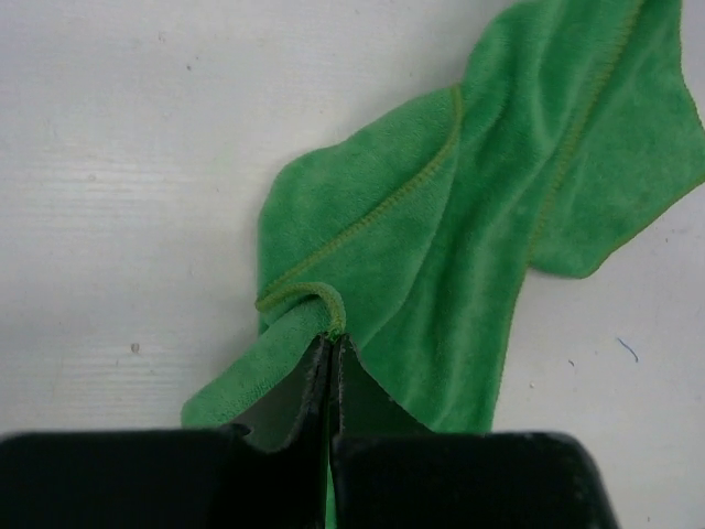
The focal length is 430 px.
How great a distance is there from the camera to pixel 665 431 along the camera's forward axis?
0.963 feet

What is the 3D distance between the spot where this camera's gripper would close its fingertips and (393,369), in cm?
9.5

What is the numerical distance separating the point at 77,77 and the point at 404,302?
0.641 feet

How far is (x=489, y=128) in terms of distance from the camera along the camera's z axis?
0.736 feet

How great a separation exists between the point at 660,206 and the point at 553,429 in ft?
0.51

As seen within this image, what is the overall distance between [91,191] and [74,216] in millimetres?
15

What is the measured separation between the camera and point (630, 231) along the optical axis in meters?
0.26

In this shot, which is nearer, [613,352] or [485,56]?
[485,56]

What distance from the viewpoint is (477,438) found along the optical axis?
0.109ft

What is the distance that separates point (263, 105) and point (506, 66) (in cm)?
12.7

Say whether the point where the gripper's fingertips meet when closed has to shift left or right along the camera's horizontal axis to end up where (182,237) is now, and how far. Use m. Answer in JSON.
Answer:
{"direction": "left", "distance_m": 0.082}

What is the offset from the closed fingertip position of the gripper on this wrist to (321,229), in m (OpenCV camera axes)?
(-0.011, -0.043, 0.063)

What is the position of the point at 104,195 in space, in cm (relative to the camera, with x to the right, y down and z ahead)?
(-12.5, -3.5, 20.7)

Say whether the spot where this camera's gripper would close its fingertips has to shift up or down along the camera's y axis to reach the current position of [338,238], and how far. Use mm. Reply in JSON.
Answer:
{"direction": "up", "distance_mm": 39}

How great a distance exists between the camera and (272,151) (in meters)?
0.23

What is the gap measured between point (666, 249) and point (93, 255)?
1.138ft

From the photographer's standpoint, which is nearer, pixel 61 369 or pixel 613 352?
pixel 61 369

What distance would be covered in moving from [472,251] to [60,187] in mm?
207

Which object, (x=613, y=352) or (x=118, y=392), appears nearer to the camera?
(x=118, y=392)

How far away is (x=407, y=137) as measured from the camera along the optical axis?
0.21 metres

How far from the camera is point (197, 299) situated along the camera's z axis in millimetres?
219

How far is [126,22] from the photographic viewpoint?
20.6 cm

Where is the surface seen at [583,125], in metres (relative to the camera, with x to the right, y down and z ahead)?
(0.125, -0.080, 0.237)

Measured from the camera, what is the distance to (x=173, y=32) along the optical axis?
8.31 inches

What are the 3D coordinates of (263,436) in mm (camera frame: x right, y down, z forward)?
(-15, 27, 68)
